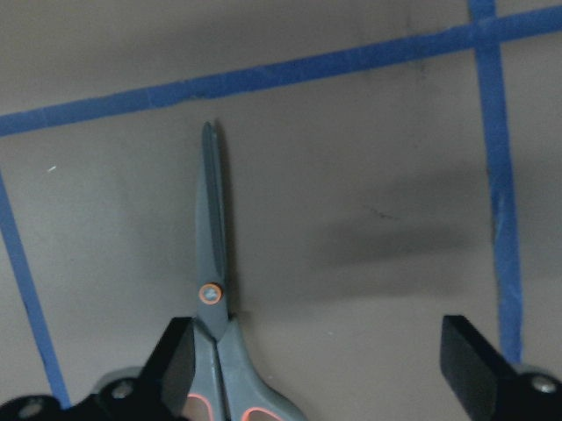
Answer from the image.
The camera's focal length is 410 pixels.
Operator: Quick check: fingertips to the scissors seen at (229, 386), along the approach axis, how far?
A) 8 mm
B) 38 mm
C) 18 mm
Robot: B
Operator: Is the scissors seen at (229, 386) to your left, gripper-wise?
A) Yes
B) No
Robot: A
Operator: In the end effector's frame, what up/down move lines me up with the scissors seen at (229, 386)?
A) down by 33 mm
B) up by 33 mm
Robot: A
